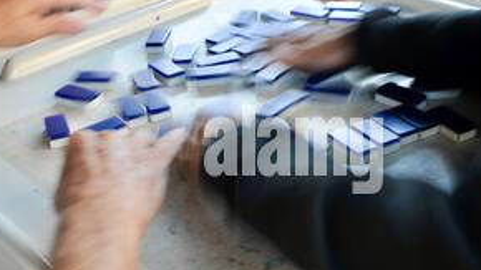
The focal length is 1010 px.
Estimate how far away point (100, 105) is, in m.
0.957
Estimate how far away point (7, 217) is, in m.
0.799
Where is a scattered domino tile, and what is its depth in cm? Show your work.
Position in the image: (281, 103)
Edge pixels: (257, 115), (307, 93)
Span in pixels = sqrt((307 - 257)^2 + (115 - 93)^2) = 55 px
True span ≈ 5.0 cm
Distance from the camera = focal length * true span / span in pixels = 1010 * 5.0 / 55 = 91.8 cm
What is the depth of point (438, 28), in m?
0.874
